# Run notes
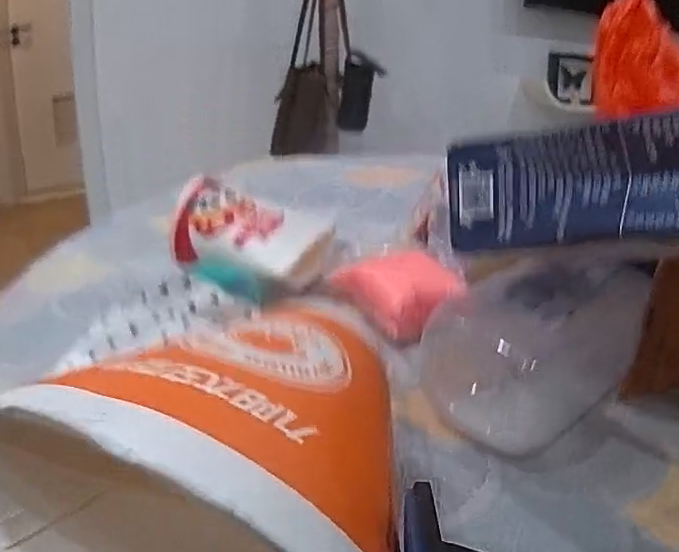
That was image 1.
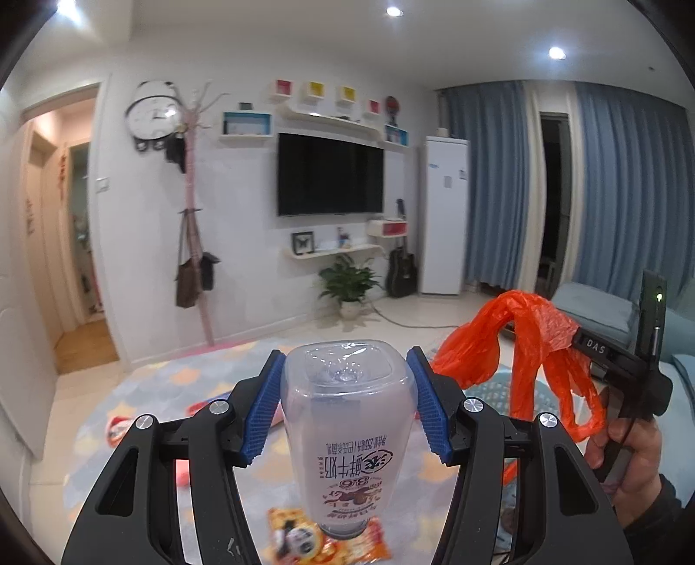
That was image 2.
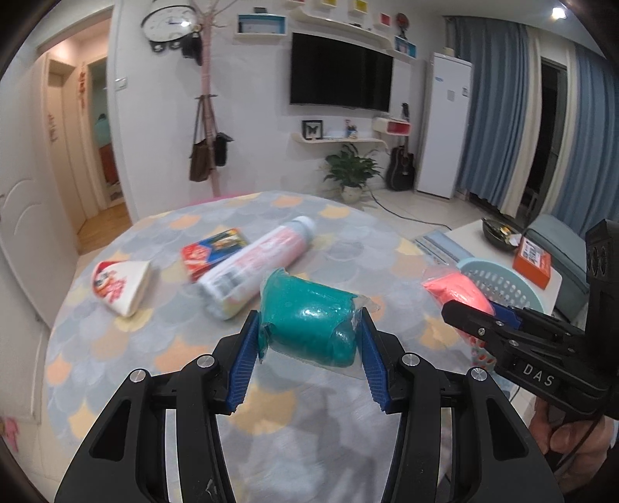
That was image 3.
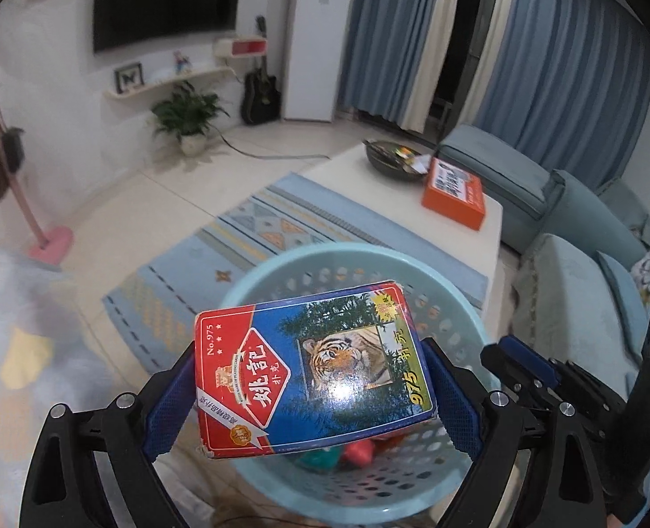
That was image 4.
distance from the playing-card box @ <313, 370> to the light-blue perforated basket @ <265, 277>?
Around 0.16 m, point to point.
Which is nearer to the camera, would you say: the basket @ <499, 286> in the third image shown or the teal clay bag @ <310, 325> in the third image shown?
The nearer one is the teal clay bag.
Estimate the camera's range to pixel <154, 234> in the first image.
Looks like 0.39 m.
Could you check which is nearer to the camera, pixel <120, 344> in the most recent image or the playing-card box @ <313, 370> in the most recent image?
The playing-card box @ <313, 370> in the most recent image is nearer the lens.
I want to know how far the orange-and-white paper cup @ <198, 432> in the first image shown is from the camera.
0.09 m or so.
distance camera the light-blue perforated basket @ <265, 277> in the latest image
Estimated at 0.24 m.
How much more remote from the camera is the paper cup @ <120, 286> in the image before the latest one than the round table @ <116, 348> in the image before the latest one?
0.03 m behind.
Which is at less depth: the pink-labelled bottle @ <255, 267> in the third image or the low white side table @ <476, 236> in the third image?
The pink-labelled bottle is nearer.
